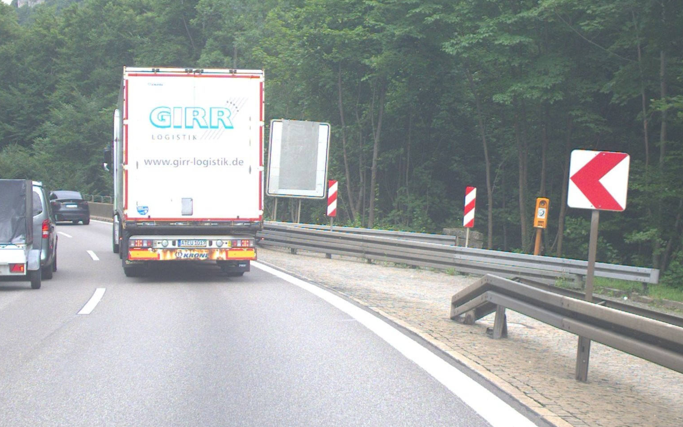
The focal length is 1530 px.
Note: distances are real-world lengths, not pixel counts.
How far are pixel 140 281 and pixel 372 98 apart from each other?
1117 inches

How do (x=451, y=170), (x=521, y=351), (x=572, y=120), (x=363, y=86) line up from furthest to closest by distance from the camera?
(x=451, y=170), (x=363, y=86), (x=572, y=120), (x=521, y=351)

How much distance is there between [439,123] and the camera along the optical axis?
66182mm

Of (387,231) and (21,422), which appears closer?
(21,422)

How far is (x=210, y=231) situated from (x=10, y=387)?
1829cm

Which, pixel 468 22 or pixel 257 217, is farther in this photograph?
pixel 468 22

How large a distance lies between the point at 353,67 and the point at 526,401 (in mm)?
47781

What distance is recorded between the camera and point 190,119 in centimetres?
2690

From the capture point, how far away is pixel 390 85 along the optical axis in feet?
175

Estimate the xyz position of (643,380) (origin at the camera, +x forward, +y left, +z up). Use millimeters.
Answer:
(14610, -2876, -1578)

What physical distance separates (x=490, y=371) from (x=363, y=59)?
146 feet

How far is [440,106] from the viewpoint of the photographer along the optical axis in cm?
5861

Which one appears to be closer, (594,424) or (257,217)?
(594,424)

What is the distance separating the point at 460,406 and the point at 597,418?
1.14 metres

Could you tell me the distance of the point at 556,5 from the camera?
43.9 meters

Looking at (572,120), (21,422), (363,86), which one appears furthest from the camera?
(363,86)

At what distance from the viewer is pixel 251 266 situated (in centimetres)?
2957

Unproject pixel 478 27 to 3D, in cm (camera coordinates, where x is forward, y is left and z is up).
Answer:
(4922, -439, 594)

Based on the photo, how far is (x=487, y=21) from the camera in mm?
46672

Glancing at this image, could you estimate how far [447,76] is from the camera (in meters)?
49.3

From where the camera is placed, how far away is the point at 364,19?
51086mm

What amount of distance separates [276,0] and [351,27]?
52.3ft

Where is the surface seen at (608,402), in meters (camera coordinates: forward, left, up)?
(11.96, -2.08, -1.46)
